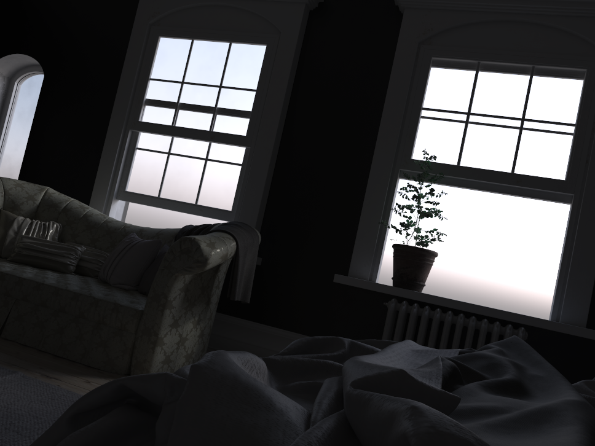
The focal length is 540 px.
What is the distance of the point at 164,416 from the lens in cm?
71

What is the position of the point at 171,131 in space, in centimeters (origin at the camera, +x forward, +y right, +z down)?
(541, -125, -91)

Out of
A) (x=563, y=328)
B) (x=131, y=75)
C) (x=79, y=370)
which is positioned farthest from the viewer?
(x=131, y=75)

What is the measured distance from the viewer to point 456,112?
15.0ft

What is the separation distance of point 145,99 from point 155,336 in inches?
119

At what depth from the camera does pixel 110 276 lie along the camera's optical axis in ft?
13.7

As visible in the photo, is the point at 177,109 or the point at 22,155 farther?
the point at 22,155

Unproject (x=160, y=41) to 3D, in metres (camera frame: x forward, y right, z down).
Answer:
(5.63, -1.40, -1.86)

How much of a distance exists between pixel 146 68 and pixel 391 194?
9.40ft

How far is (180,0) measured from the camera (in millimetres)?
5564

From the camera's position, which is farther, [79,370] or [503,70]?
[503,70]

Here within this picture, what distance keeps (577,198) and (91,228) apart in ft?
13.2

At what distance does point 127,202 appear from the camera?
5.94 metres

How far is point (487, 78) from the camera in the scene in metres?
4.55

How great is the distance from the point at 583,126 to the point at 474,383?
3704 mm

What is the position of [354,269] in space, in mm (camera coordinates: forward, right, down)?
(4603, 481, 393)

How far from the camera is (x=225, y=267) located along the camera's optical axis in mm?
4054

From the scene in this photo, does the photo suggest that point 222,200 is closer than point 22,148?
Yes

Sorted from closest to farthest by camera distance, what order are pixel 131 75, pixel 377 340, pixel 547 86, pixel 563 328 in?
1. pixel 377 340
2. pixel 563 328
3. pixel 547 86
4. pixel 131 75

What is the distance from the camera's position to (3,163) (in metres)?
6.60

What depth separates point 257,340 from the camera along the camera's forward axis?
4.90m

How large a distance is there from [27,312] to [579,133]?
427 cm

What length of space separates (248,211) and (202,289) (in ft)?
4.55
